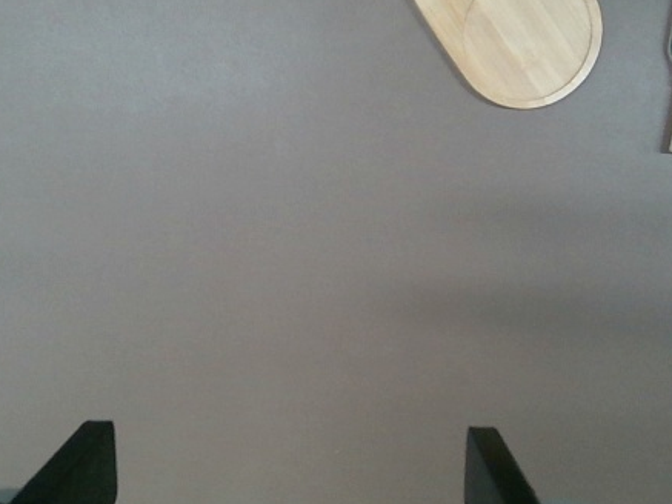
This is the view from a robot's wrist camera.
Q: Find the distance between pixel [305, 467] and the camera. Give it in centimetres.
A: Around 66.1 centimetres
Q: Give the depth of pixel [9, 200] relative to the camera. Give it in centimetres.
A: Around 60.8 centimetres
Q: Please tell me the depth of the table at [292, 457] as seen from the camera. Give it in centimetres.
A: Around 65.8 centimetres
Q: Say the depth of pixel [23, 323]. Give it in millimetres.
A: Around 636 millimetres
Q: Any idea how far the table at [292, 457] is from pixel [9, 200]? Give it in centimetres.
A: Around 40.5 centimetres
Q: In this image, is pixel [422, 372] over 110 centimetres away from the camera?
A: Nope
